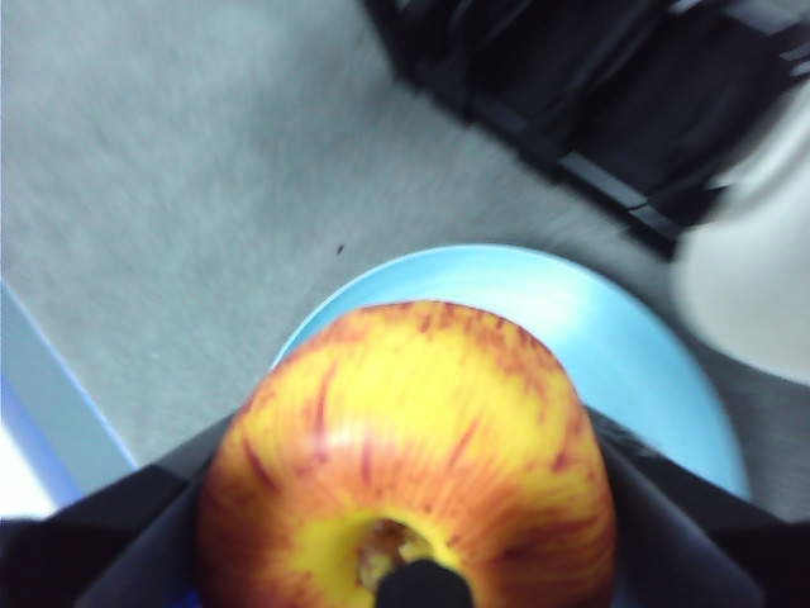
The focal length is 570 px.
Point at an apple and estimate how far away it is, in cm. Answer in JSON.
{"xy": [423, 431], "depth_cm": 8.1}
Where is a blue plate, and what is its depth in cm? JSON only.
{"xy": [630, 370], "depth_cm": 23.7}
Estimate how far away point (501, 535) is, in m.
0.080
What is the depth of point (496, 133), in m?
0.275
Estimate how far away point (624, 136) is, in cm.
26.1
